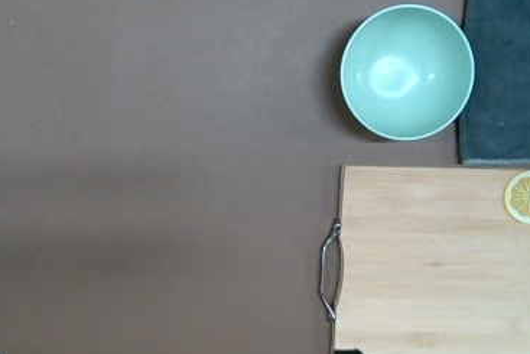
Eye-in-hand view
The green bowl: how wide?
130 mm

Estimate the camera's range to the cutting board.
614 mm

